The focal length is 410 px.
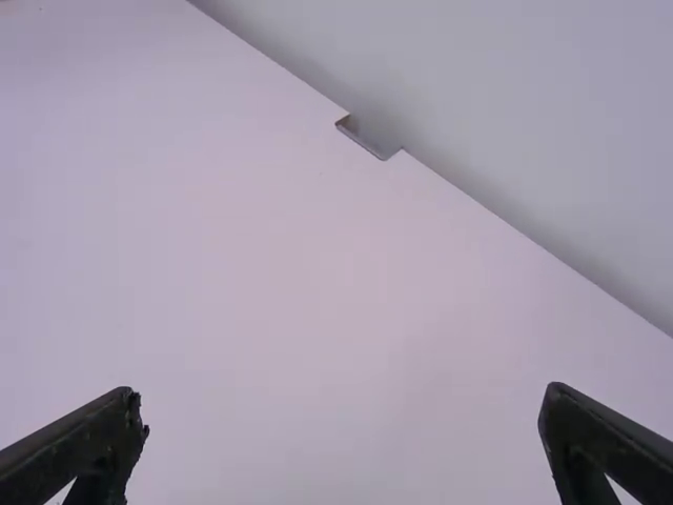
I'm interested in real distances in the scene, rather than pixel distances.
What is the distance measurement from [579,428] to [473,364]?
0.214m

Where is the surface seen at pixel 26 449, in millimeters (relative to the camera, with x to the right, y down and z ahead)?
(-50, 31, 65)

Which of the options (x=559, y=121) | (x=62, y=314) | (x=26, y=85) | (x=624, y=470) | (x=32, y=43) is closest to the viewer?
(x=624, y=470)

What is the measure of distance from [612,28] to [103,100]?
39.5 cm

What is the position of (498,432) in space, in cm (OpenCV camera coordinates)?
(10.2, 11.1, 25.9)

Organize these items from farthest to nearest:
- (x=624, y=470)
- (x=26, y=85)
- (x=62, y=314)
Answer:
1. (x=26, y=85)
2. (x=62, y=314)
3. (x=624, y=470)

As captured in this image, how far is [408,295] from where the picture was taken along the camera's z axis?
1.004 feet

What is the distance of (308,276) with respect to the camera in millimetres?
297

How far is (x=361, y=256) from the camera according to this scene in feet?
1.041

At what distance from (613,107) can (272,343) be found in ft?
0.948

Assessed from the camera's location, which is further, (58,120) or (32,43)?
(32,43)

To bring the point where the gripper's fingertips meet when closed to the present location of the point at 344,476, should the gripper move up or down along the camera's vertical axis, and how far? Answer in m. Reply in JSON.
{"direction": "down", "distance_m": 0.086}

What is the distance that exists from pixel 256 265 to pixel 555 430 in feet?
0.763

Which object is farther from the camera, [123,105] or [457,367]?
[123,105]

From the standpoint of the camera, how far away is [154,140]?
0.342 m

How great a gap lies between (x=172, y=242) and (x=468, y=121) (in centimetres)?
26.9

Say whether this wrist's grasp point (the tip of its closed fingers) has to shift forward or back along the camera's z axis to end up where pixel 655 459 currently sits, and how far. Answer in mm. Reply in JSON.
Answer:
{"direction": "back", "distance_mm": 34}

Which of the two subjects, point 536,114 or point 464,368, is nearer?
point 464,368

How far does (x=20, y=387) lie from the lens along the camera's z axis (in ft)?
0.715

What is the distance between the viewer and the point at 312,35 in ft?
1.387

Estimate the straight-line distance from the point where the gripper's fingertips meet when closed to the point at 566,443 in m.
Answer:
0.048

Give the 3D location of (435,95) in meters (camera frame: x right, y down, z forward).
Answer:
(0.089, -0.147, 0.373)

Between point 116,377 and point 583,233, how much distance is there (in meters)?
0.371

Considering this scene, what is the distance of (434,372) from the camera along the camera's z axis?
274 mm

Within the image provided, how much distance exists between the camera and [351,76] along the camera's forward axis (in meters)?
0.419

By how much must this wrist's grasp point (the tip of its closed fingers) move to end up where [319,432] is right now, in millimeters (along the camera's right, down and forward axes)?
(-11, 66, 142)

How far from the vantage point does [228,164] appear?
1.129 ft
